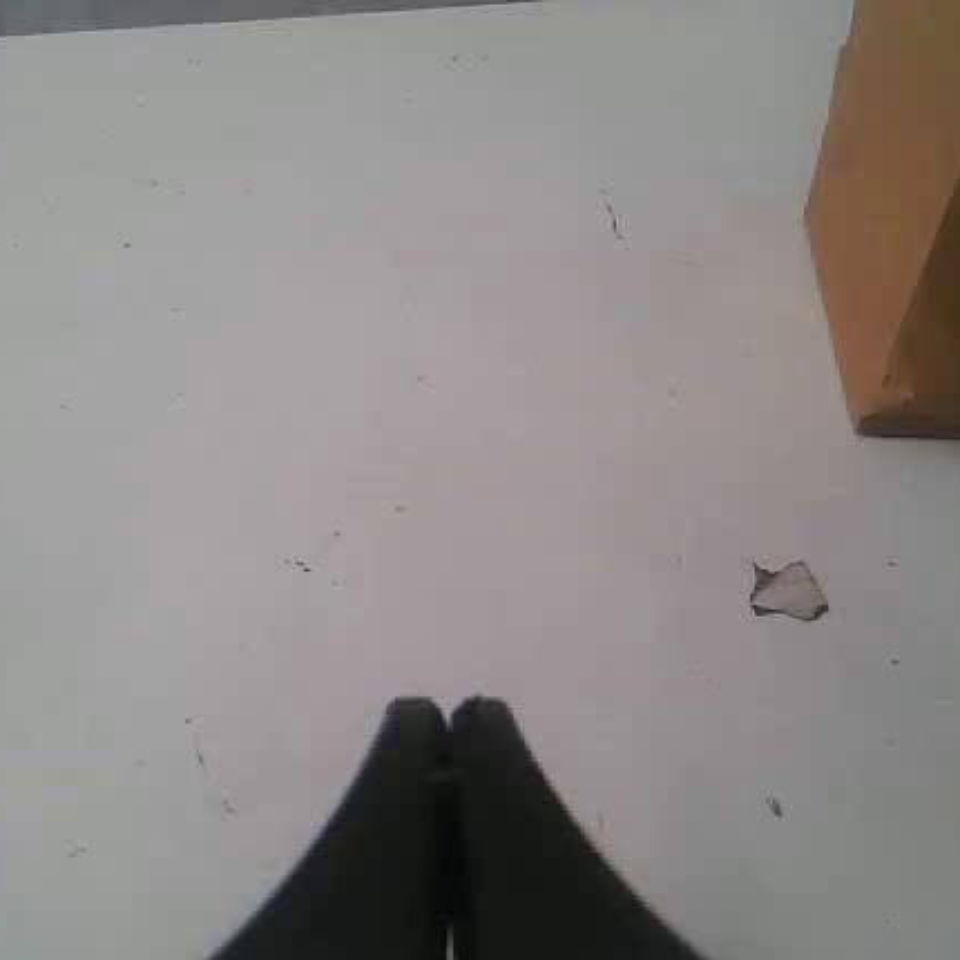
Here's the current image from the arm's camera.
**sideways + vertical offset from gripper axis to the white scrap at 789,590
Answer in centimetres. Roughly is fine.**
Right by 10 cm, down by 6 cm.

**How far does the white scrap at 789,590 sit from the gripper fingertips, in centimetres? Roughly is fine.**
21 cm.

